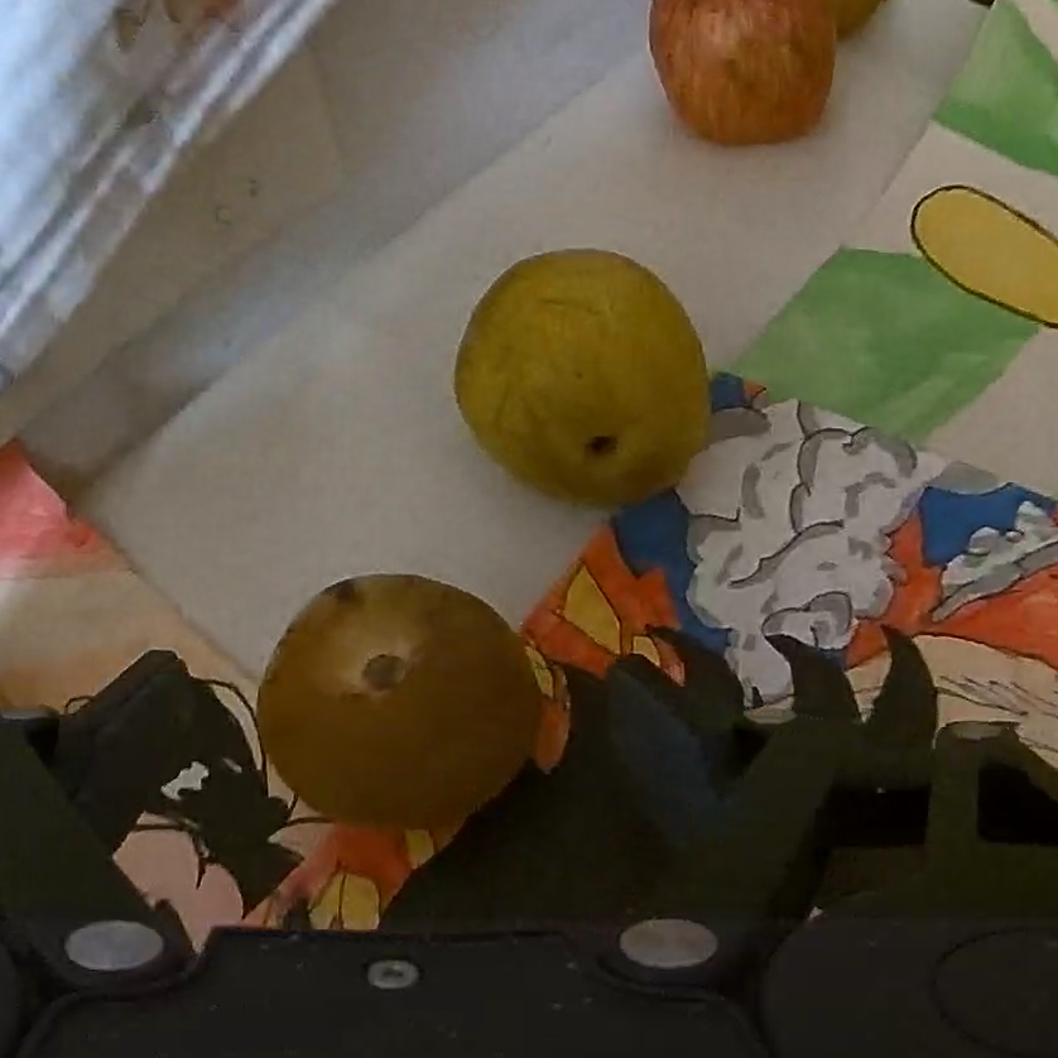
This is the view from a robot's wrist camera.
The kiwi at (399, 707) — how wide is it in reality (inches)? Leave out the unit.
1.9
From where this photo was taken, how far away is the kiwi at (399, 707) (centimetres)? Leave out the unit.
15.4
